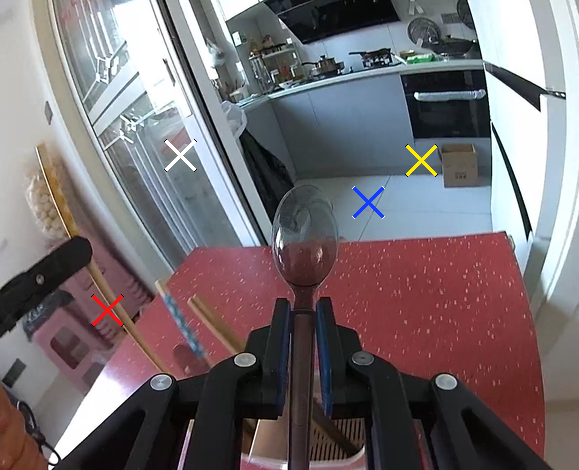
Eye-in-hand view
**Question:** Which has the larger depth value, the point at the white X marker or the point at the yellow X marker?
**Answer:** The point at the yellow X marker

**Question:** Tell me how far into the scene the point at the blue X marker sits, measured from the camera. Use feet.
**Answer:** About 5.5 feet

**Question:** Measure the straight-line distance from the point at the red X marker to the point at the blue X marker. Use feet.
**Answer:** About 5.6 feet

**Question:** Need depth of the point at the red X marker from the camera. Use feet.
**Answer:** About 4.0 feet

